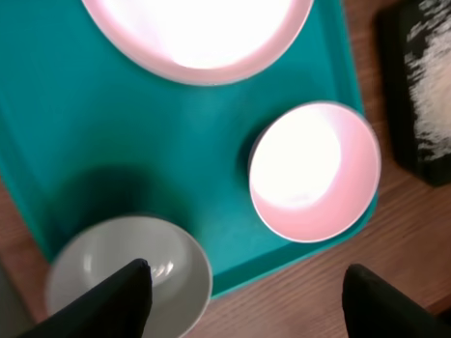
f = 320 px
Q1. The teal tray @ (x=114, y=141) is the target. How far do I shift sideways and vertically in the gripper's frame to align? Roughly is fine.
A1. To center the teal tray @ (x=114, y=141) on the tool axis, the gripper moves 4 inches to the left and 1 inch down.

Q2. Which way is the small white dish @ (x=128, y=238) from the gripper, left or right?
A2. Left for the small white dish @ (x=128, y=238).

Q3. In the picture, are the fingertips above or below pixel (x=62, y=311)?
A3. The fingertips appear above pixel (x=62, y=311) in the picture.

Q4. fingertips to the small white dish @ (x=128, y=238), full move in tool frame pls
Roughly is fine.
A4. Shift 4 inches to the left, 4 inches down and 6 inches forward.

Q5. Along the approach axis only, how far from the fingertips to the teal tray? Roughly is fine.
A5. 7 inches more.

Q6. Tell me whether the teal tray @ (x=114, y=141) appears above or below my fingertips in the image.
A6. In the image, the teal tray @ (x=114, y=141) is above the fingertips.

